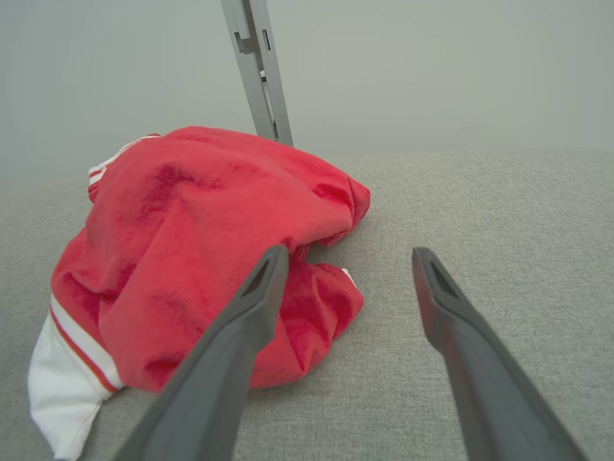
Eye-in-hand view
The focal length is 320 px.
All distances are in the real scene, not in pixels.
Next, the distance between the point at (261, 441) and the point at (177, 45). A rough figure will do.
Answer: 0.70 metres
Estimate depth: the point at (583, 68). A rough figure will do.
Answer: 0.53 metres
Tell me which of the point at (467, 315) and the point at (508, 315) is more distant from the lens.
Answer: The point at (508, 315)
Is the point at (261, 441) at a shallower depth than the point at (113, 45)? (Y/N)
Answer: Y
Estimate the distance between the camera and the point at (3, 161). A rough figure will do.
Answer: 0.86 metres
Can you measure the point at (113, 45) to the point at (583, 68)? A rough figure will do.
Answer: 0.91 metres
